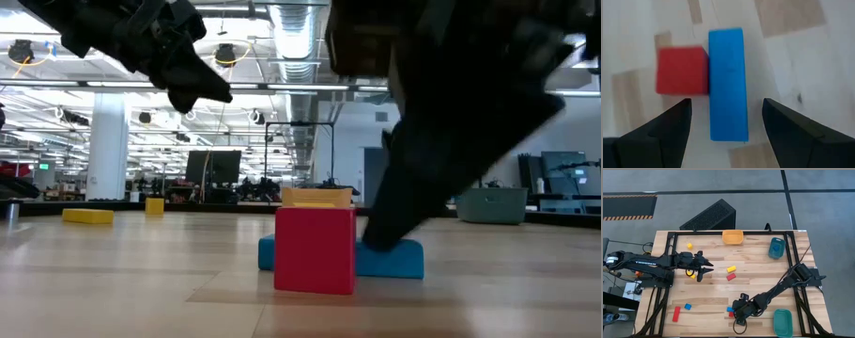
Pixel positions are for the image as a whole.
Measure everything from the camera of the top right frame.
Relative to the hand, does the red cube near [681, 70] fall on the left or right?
left
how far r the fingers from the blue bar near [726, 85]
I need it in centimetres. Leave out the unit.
1.4
